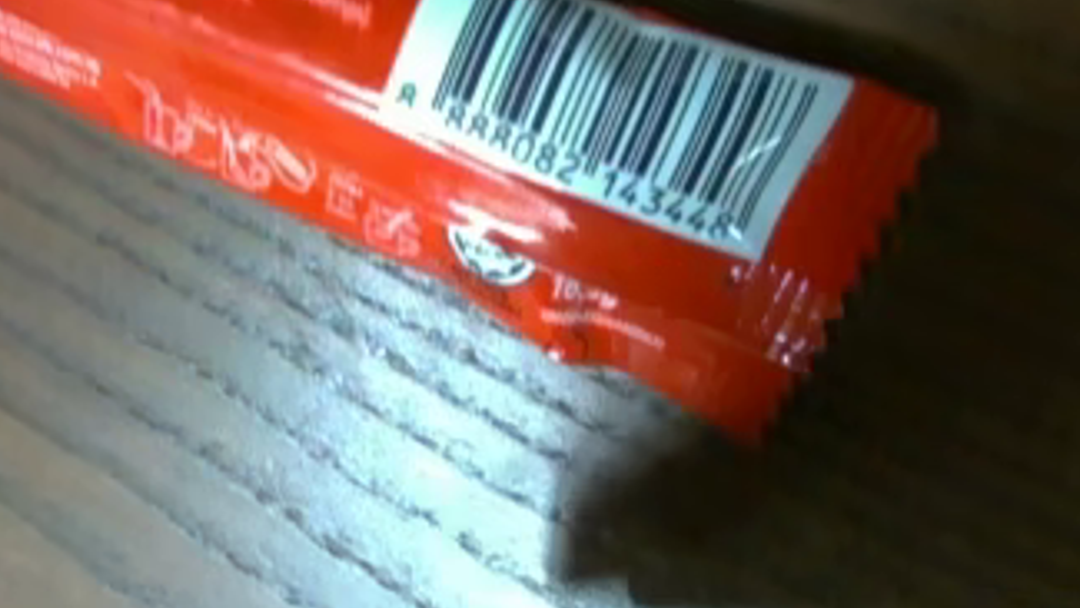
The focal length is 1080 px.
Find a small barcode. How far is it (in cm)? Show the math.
Position in the image: (666, 121)
Edges: (406, 37), (803, 169)
Span in the image = √((803 - 406)² + (169 - 37)²) = 418 px
True span ≈ 3.2 cm
Depth = focal length × true span / span in the image = 1080 × 3.2 / 418 = 8.3 cm
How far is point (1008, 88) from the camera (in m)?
0.083
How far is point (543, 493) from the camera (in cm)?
10.4
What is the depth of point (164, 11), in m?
0.088
